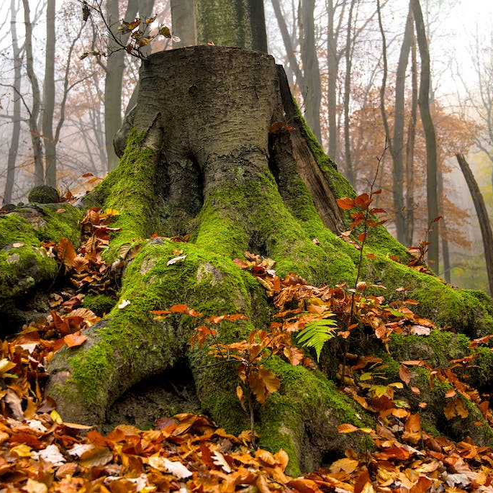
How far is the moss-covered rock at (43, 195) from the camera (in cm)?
483.2
